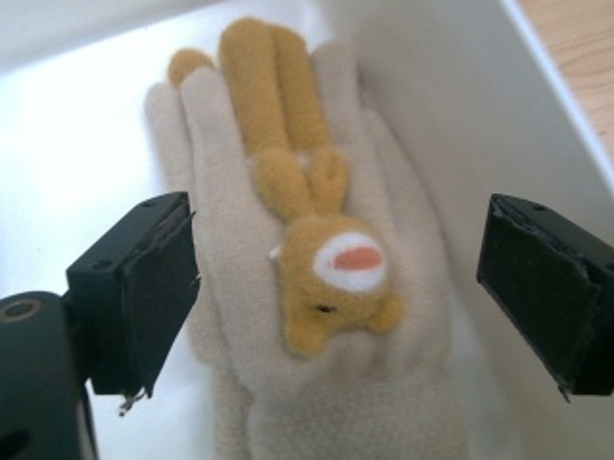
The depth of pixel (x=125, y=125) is 19 centimeters.
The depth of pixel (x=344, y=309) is 12 centimeters.
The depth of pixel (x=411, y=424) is 13 centimeters.
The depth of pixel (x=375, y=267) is 12 centimeters.
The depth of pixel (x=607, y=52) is 20 centimeters.
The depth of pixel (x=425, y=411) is 13 centimeters.
